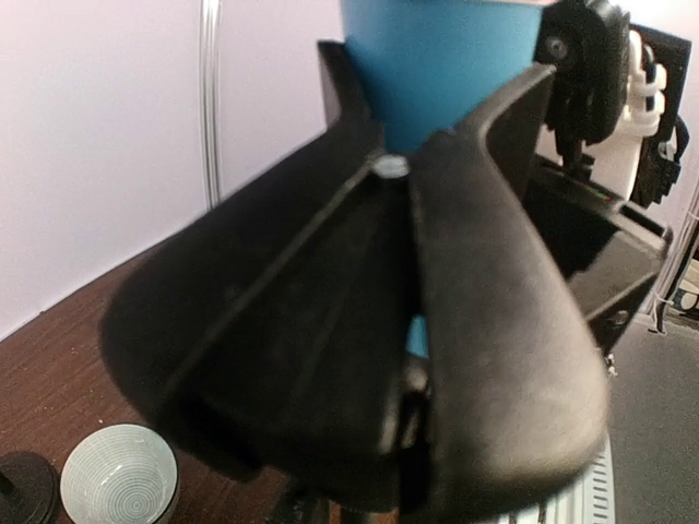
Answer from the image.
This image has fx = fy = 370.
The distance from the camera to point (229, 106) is 0.747 metres.
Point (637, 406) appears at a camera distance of 0.375 metres.
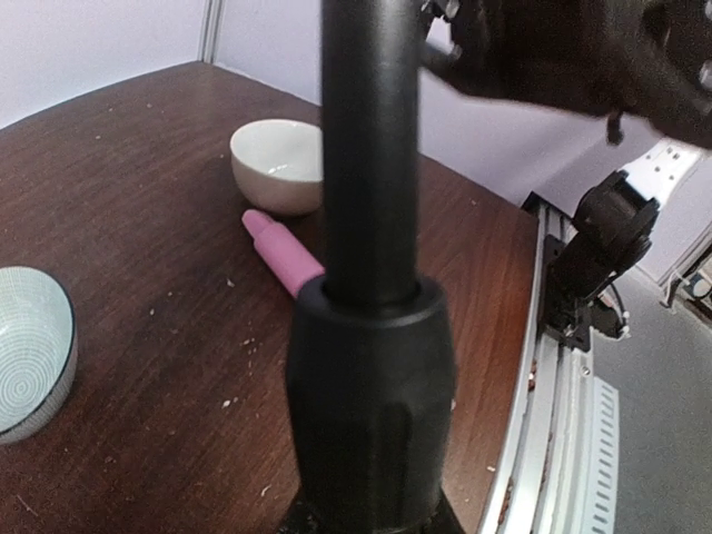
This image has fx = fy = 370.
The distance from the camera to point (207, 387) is 0.221 metres.
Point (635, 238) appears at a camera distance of 0.307 metres.
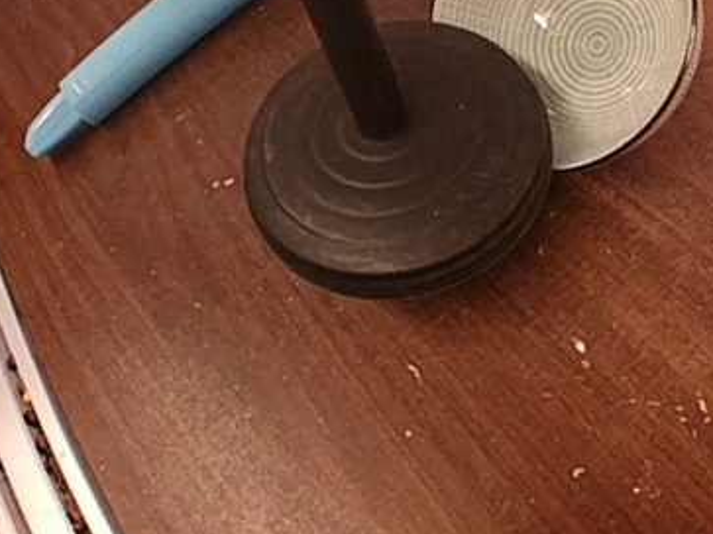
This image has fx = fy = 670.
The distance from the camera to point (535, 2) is 0.231 metres.
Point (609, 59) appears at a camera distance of 0.215 metres.
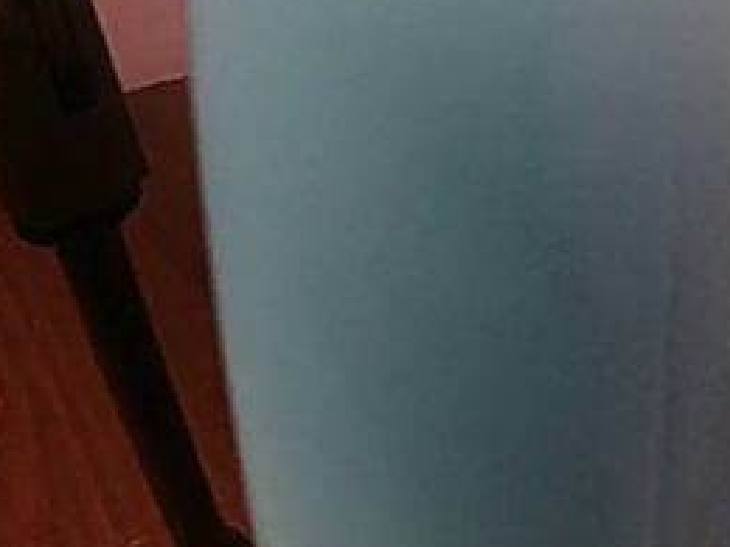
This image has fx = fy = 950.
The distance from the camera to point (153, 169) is 0.636 metres.
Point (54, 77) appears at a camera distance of 0.130 metres.
